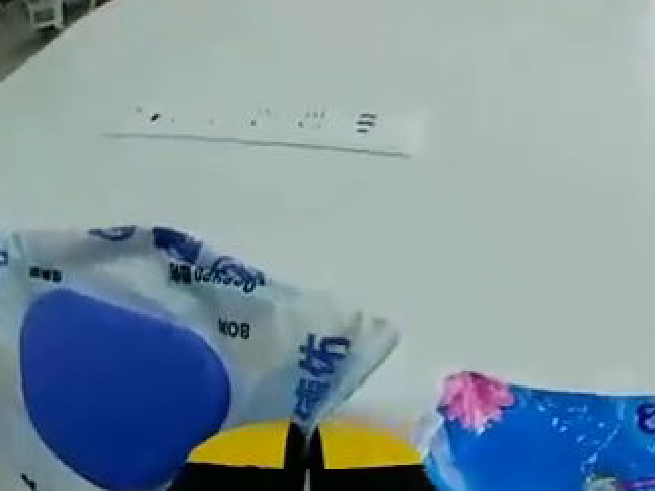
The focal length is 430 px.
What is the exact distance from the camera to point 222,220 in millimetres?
268

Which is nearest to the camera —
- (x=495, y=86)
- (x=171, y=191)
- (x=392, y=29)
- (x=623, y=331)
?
(x=623, y=331)

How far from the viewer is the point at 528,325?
0.641 ft

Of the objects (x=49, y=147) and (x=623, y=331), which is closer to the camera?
(x=623, y=331)

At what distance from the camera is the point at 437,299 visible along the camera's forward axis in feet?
0.700

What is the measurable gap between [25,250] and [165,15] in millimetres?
575

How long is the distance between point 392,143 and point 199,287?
19.1 cm

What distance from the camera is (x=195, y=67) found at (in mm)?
421

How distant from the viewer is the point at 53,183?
32.7 centimetres

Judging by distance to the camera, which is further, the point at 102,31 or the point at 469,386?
the point at 102,31

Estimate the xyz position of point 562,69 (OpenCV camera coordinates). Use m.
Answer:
(0.226, -0.162, 0.337)

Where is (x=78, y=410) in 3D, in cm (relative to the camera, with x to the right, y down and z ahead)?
(-9.8, 6.8, 14.0)

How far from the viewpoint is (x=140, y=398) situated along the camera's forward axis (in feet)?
0.452

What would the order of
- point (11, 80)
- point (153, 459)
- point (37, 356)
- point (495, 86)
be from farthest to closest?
point (11, 80)
point (495, 86)
point (37, 356)
point (153, 459)

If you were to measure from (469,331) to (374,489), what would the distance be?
13.8cm

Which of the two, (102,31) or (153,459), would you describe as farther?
(102,31)

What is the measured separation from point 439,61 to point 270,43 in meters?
0.187

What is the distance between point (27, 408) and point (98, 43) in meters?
0.627

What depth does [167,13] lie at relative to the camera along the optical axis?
0.591 metres

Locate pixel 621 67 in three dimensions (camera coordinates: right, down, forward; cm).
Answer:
(30.7, -17.6, 33.6)

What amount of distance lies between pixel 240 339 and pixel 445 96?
270 millimetres

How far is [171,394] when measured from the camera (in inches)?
5.33

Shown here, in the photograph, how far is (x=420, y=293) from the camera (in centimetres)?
21.6
